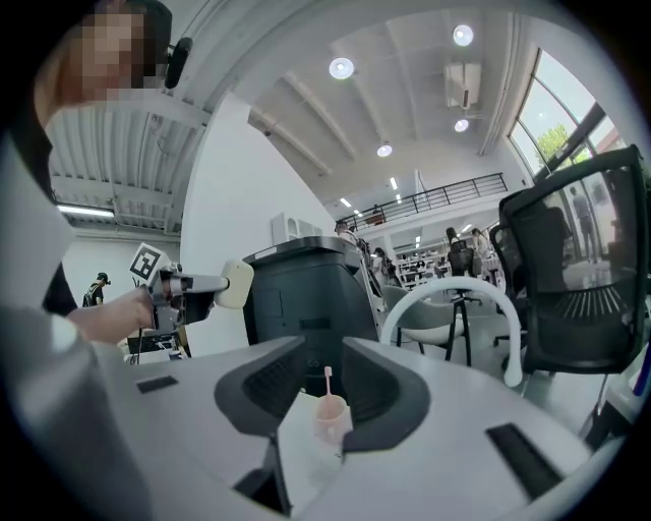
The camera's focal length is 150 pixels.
Operator: Need depth of pixel column 381, row 212 from the camera. Round it.
Robot: Around 5.5 m.
Operator: Could you check if pixel column 235, row 194 is closer to the camera than 0.3 m?
Robot: No.
Operator: From the camera, how far is pixel column 371, row 203? Round it.
Robot: Around 5.9 m.
Operator: So how much further back is pixel column 378, row 184 than pixel column 326, row 218, then? Round it.
Robot: Around 1.8 m.
Operator: Tell me the distance from the viewpoint to pixel column 423, row 154. Round it.
Robot: Around 4.3 m.
